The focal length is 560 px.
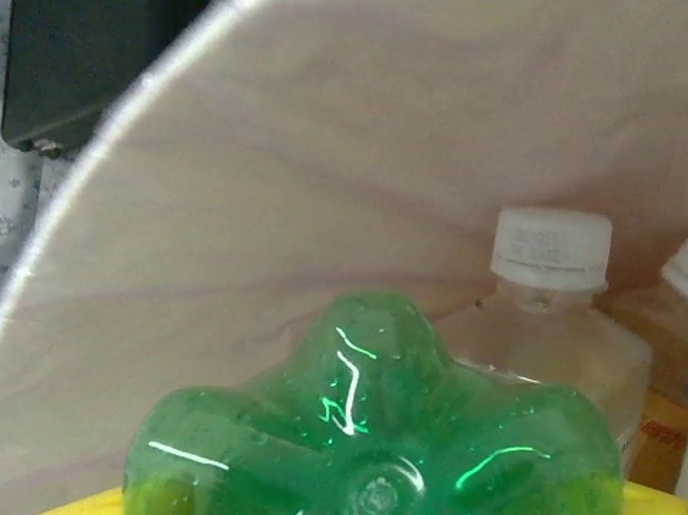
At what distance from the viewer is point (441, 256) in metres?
0.178

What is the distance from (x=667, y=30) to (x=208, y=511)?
0.091 metres

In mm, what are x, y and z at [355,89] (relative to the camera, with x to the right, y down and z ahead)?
(2, -29, 100)

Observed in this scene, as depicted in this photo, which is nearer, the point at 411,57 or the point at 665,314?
the point at 411,57

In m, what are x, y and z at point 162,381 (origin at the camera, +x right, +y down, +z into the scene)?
(-0.048, 0.033, 0.149)

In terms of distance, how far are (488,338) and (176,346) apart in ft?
0.270

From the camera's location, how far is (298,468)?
6.4 centimetres

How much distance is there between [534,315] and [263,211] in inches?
2.98

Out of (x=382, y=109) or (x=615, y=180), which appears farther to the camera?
(x=615, y=180)

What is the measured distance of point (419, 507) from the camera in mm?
61

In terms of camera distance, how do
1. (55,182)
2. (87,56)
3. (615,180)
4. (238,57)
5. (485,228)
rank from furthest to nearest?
(55,182)
(87,56)
(485,228)
(615,180)
(238,57)

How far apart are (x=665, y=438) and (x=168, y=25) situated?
520 millimetres

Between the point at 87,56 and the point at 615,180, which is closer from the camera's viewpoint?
the point at 615,180

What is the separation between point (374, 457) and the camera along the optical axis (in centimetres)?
6.4

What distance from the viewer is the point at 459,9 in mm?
81

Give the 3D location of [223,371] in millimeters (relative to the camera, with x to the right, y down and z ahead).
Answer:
(-35, 33, 162)

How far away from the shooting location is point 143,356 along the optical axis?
0.461 feet

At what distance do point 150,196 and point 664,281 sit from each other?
171mm

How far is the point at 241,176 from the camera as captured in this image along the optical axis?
11.6 cm

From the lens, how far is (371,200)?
14.0 cm

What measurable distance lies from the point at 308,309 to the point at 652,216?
4.33 inches

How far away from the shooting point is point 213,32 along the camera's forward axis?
85 mm

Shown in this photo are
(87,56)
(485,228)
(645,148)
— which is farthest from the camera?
(87,56)
